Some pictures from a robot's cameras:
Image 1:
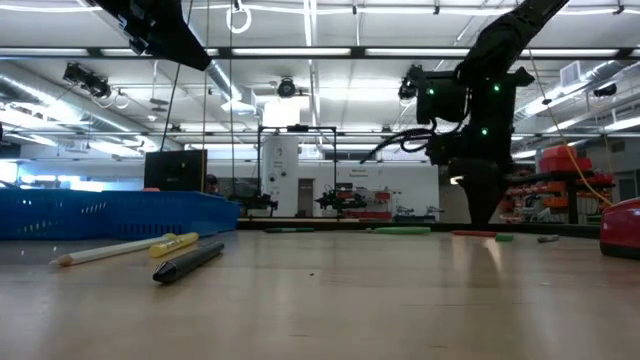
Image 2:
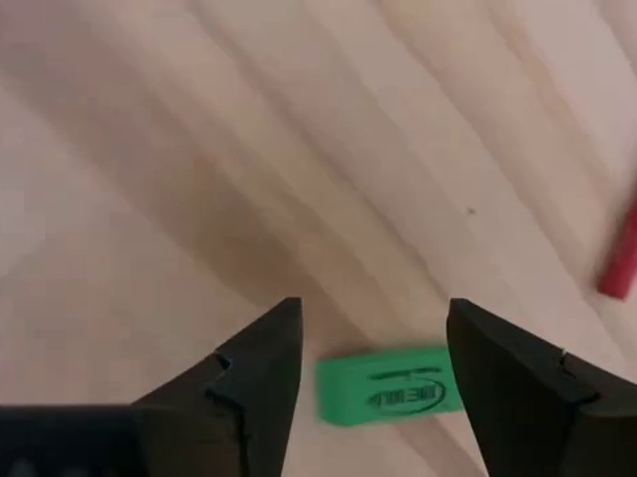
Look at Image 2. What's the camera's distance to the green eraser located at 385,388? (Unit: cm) Depth: 12.7 cm.
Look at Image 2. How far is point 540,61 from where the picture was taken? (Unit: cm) Point 540,61 sits about 12.1 cm away.
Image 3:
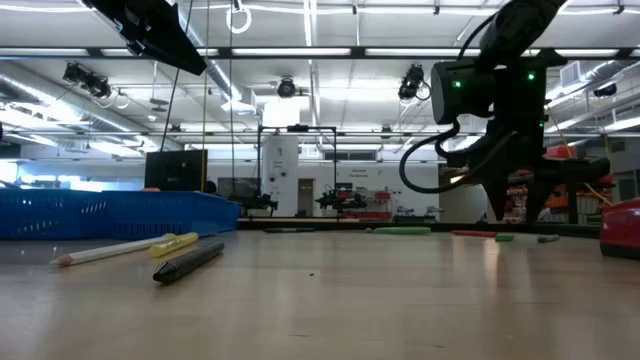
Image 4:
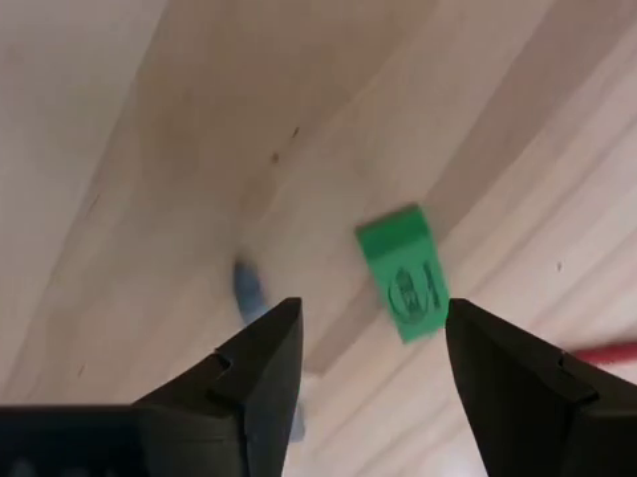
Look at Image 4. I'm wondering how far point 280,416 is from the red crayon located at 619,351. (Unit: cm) About 17.8 cm, straight-line.
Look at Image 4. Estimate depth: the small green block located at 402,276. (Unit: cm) Somewhere near 13.0 cm.
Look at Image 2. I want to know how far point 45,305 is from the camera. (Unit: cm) Its depth is about 11.9 cm.
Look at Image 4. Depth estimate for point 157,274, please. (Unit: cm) It's roughly 11.8 cm from the lens.
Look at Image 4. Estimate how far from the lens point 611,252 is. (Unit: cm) 14.8 cm.
